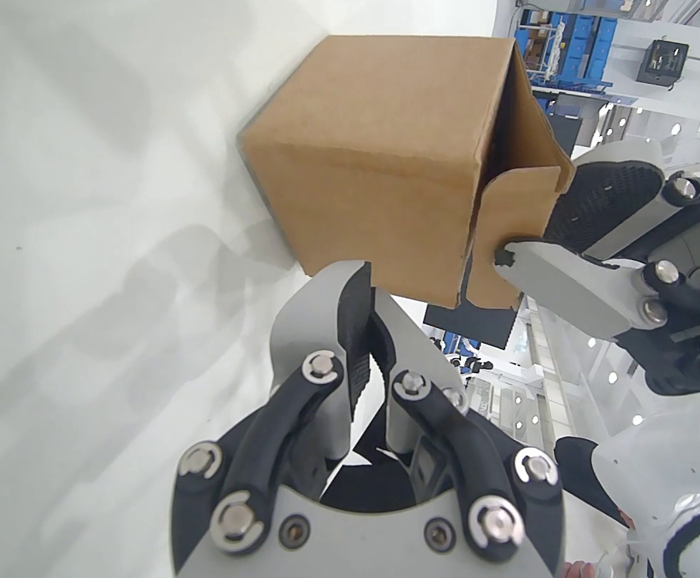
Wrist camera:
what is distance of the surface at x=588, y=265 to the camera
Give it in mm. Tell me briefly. The estimated depth of the surface at x=588, y=265 from the camera is 105 mm.
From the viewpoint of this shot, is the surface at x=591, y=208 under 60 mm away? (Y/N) N
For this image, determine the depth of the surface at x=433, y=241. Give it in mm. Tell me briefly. The range from the camera to the surface at x=433, y=241 is 124 mm.
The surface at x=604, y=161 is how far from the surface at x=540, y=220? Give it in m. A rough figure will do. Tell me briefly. The distance from the surface at x=540, y=220 to the surface at x=604, y=161 is 0.03 m.
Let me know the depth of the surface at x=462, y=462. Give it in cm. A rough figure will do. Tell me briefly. In this image, the depth of the surface at x=462, y=462 is roughly 6 cm.
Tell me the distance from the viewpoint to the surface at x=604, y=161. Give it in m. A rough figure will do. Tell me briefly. The surface at x=604, y=161 sits 0.11 m from the camera.
